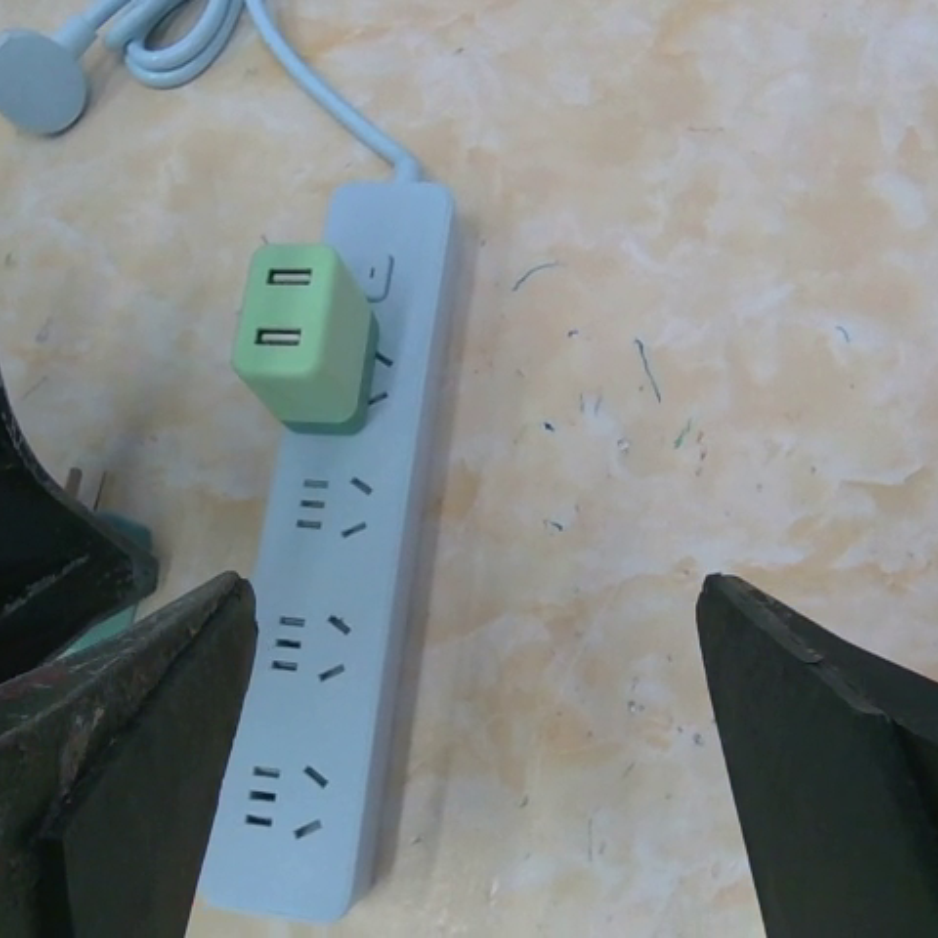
### To group a napkin with the pale power strip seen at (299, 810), which side of the photo, right or left, should it be placed on?
Left.

### If only the right half of the picture were blacked out, would the pale power strip be mostly blacked out too?
No.

